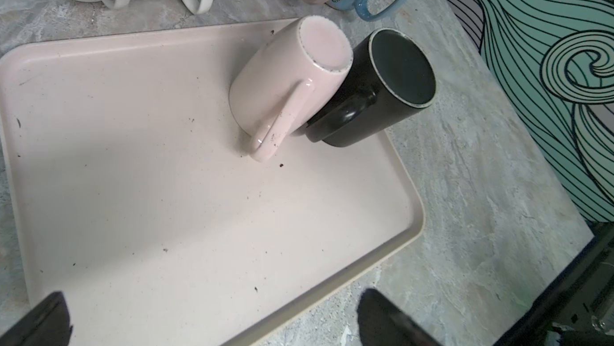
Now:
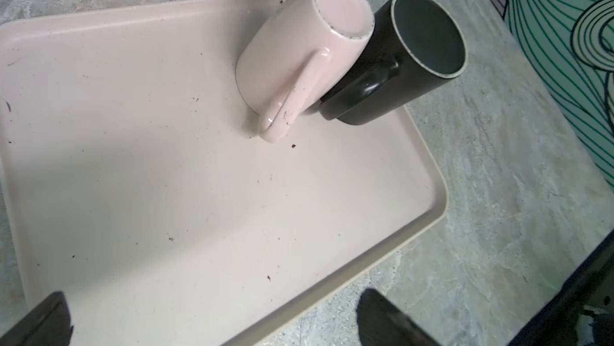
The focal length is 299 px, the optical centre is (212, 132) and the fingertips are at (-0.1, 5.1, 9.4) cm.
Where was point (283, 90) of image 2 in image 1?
[272, 114]
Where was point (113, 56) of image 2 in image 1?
[116, 78]
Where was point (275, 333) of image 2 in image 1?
[261, 342]
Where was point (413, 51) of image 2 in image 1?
[388, 83]
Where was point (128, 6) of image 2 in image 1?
[132, 33]
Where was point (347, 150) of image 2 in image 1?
[331, 170]
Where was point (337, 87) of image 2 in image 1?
[321, 112]
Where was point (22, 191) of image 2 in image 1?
[29, 201]
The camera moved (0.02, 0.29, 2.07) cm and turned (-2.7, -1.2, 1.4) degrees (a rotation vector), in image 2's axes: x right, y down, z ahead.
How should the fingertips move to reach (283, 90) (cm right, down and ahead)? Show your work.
In image 1: (272, 114)
Lens distortion: small
Without the rotation = (272, 114) rotated by (2.7, 1.2, -1.4) degrees = (278, 98)
Parallax in y = 98 - 90 = 8 px, too small to triangulate
Estimated depth ≈ 23.8 cm
Right of the camera ≈ 5.7 cm
Down from the camera ≈ -3.1 cm
From the fingertips = (right, down, depth) - fingertips = (5.7, -3.1, 23.8) - (-0.1, 5.1, 9.4) = (5.8, -8.2, 14.4) cm
If I closed now, would that point be between the fingertips? no
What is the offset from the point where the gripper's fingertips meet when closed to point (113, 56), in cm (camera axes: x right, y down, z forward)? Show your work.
In image 1: (116, 78)
Lens distortion: small, but non-square pixels can throw off triangulation
Estimated depth ≈ 25.5 cm
Right of the camera ≈ -8.4 cm
Down from the camera ≈ -6.1 cm
From the fingertips = (right, down, depth) - fingertips = (-8.4, -6.1, 25.5) - (-0.1, 5.1, 9.4) = (-8.3, -11.2, 16.1) cm
If I closed now, would that point be between the fingertips? no
